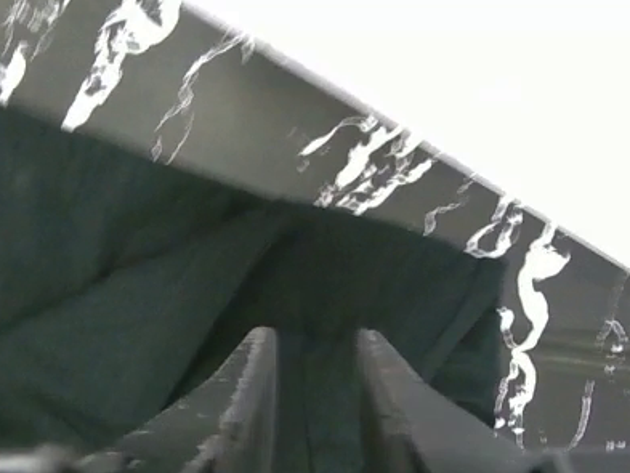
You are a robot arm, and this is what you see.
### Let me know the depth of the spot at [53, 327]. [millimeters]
288 millimeters

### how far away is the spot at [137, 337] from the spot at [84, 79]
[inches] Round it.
5 inches

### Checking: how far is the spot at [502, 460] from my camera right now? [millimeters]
72 millimeters

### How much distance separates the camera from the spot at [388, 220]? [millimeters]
335 millimeters

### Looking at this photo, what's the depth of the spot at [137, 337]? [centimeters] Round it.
30 centimeters

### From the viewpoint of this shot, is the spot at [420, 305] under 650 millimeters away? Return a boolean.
true

